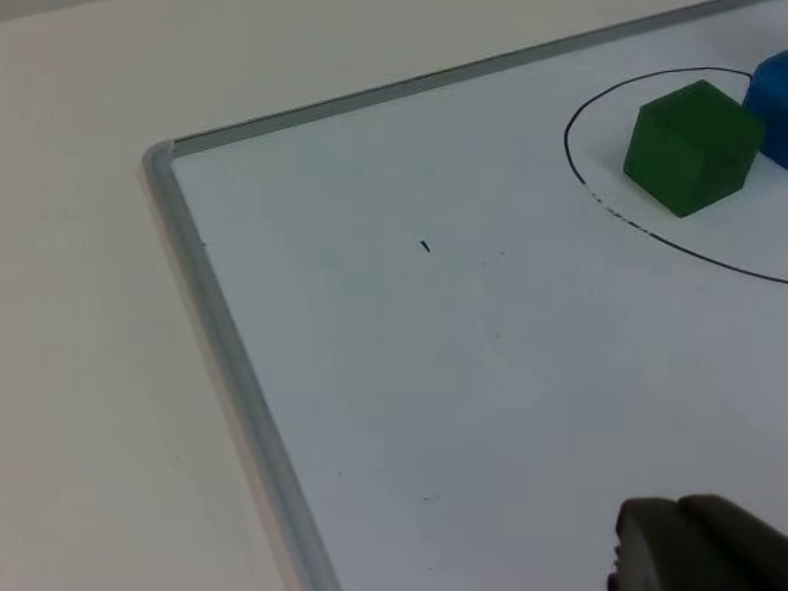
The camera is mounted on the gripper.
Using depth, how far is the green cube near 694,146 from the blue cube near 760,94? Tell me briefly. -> The distance from the green cube near 694,146 to the blue cube near 760,94 is 6.7 cm.
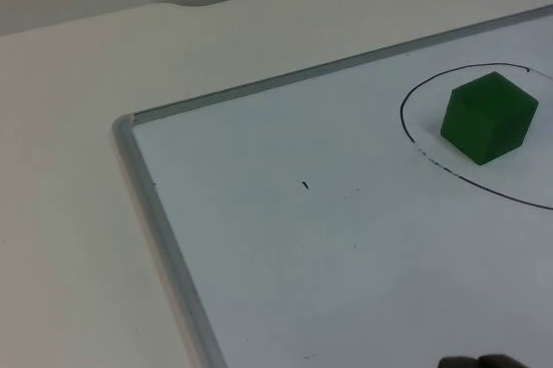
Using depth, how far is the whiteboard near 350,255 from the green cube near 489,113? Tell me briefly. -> The distance from the whiteboard near 350,255 to the green cube near 489,113 is 16.3 cm.
